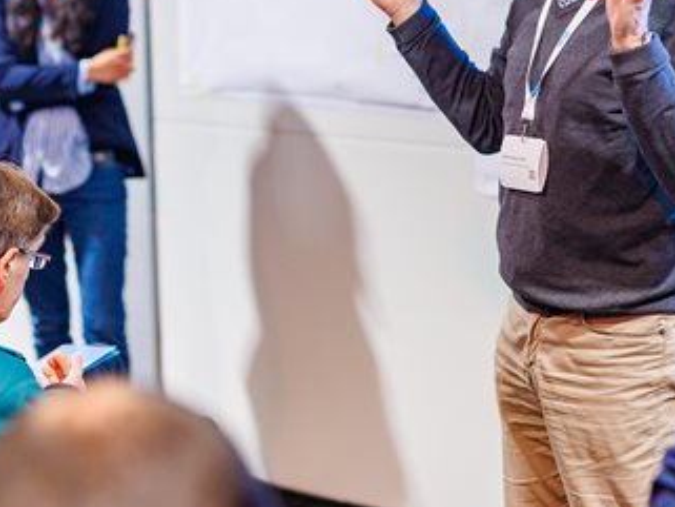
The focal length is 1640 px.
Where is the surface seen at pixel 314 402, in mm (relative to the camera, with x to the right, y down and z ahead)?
(-55, 362, 4033)

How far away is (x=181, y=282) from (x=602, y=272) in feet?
6.71

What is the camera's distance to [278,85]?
12.8ft

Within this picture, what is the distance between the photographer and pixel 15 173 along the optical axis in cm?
230

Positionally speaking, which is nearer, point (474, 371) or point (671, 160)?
point (671, 160)

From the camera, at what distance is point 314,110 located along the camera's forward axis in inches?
151

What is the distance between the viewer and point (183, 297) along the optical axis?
429 cm

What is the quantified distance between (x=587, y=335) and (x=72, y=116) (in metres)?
1.77

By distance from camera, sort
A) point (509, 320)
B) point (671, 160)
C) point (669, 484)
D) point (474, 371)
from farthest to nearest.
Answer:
point (474, 371) > point (509, 320) > point (671, 160) > point (669, 484)

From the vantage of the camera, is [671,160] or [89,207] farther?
[89,207]

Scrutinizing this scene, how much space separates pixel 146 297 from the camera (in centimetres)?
433

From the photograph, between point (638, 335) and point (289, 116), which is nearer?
point (638, 335)

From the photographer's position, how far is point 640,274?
2397 mm

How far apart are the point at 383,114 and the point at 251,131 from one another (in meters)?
0.46

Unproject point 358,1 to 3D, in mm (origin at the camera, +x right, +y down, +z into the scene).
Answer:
(47, -566, 3673)

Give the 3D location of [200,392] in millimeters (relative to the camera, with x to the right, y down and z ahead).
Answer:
(-354, 360, 4328)

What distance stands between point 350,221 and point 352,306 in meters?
0.21

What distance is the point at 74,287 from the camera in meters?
4.42

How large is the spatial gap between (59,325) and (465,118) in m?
1.71

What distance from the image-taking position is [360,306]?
3874 mm

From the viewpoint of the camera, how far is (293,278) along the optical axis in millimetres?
4015

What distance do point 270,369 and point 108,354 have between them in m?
1.75

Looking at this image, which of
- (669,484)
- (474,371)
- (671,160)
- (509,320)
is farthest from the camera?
(474,371)
